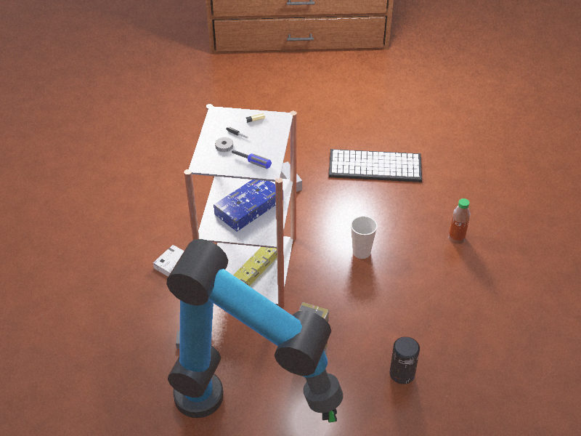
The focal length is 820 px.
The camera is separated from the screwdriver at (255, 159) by 6 feet.
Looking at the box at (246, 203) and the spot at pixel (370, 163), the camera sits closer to the box at (246, 203).
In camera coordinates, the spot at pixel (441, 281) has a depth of 8 feet.
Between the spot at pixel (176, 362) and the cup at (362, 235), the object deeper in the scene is the cup at (362, 235).
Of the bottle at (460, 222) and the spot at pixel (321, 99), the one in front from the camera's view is the bottle at (460, 222).
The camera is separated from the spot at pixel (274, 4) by 10 feet.
